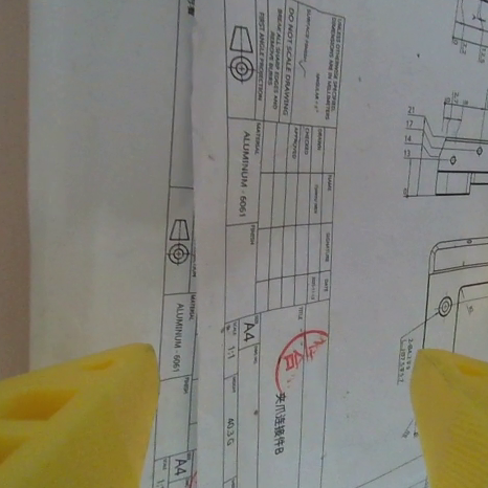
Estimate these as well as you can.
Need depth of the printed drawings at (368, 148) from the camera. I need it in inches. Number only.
5.2

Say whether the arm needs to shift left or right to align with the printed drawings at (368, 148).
right

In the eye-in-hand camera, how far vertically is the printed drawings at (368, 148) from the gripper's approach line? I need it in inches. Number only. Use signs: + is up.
1.3

